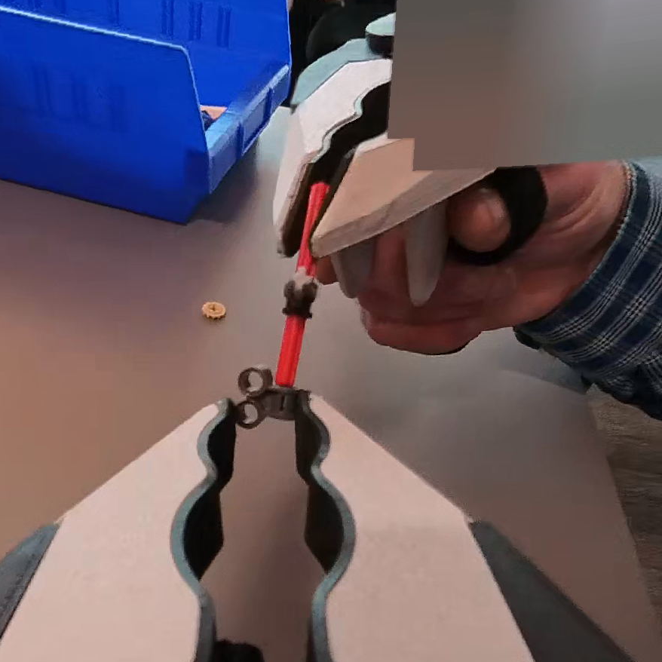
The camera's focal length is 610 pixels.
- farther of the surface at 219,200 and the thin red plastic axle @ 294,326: surface at 219,200
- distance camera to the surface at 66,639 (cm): 6.5
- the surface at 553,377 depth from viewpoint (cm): 35.6
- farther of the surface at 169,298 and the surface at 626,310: surface at 169,298
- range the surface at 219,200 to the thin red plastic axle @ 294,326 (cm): 32.2
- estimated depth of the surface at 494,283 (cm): 24.8
